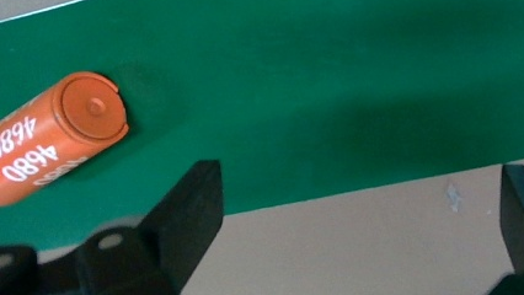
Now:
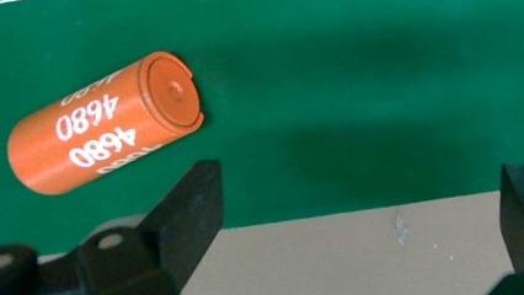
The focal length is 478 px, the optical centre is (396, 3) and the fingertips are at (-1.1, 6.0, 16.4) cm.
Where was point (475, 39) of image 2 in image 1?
[502, 7]
